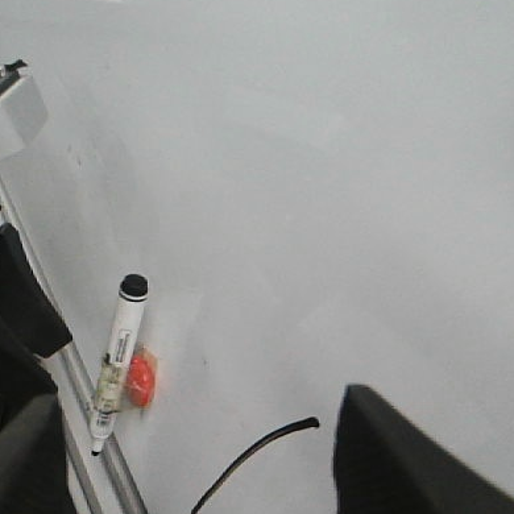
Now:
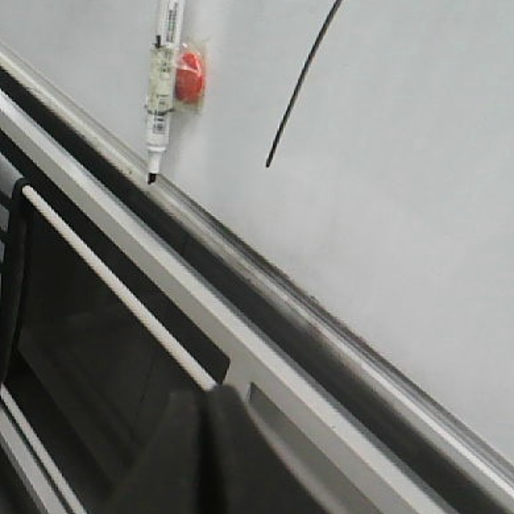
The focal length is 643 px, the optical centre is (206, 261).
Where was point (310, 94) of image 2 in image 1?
[232, 493]
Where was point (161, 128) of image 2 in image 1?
[105, 423]
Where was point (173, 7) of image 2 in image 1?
[124, 336]
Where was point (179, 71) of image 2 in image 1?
[129, 380]
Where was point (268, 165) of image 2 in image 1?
out of view
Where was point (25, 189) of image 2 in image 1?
hidden
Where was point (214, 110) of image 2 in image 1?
[157, 424]
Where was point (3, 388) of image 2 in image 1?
out of view
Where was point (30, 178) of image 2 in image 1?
hidden
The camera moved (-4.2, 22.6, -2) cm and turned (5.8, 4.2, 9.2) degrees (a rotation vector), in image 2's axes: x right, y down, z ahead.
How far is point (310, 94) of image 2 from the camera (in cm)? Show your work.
Same point in image 1: (232, 493)
Lens distortion: small
Corrected for the turn = (232, 493) rotated by (-5.8, -4.2, -9.2) degrees = (229, 565)
Parallax in y = 565 - 94 = 471 px
Pixels from centre = 565 - 261 = 304 px
Depth = (focal length * move down - pixels from centre * move ahead) / parallax = (643 * 22.6 - 304 * (-2)) / 471 = (14531.8 - (-608)) / 471 = 15139.8 / 471 = 32.1 cm
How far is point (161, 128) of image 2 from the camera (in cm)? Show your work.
Same point in image 1: (105, 423)
Lens distortion: small
Corrected for the turn = (105, 423) rotated by (-5.8, -4.2, -9.2) degrees = (86, 516)
Parallax in y = 516 - 128 = 388 px
Pixels from centre = 516 - 261 = 255 px
Depth = (focal length * move down - pixels from centre * move ahead) / parallax = (643 * 22.6 - 255 * (-2)) / 388 = (14531.8 - (-510)) / 388 = 15041.8 / 388 = 38.8 cm
